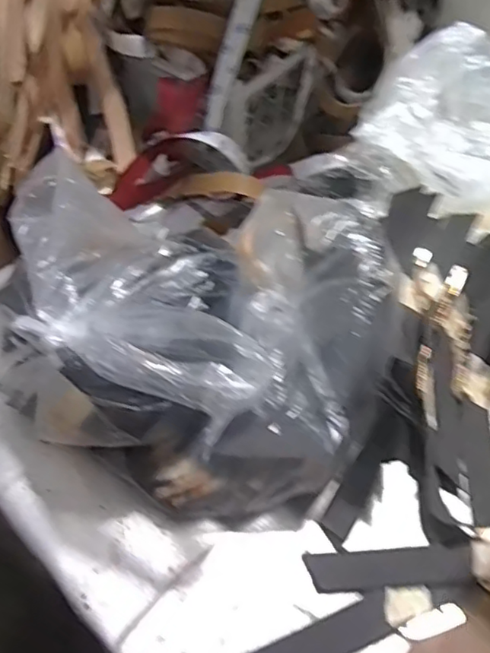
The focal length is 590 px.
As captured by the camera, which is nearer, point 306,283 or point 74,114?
point 306,283

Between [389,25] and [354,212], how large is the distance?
36.7 centimetres

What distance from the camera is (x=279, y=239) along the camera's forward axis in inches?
19.43

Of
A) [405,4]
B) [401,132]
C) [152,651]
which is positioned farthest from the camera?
[405,4]

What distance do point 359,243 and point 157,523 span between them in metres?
0.274

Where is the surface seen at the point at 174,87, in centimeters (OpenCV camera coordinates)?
(-7.9, -26.9, 67.2)

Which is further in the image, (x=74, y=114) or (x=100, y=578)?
(x=74, y=114)

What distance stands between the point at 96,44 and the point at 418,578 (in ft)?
2.218

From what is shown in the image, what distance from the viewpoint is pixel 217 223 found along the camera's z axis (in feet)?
2.226

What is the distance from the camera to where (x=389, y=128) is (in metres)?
0.631

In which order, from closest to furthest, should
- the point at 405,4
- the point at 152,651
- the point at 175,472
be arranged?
1. the point at 152,651
2. the point at 175,472
3. the point at 405,4

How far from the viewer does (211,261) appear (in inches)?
18.10

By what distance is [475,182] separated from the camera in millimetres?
636

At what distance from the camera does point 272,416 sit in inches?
16.70

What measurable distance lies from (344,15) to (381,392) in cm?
51.4

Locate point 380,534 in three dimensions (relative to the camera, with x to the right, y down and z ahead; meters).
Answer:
(0.109, 0.167, 0.467)

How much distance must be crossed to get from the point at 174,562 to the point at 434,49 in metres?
0.598

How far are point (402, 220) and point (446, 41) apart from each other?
225mm

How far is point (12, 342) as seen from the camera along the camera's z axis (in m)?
0.517

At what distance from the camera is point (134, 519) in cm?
46.6

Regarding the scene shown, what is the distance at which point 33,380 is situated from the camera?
451 mm

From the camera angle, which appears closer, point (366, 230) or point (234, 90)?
point (366, 230)

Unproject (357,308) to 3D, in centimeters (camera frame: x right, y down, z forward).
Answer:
(8.3, -1.3, 43.7)
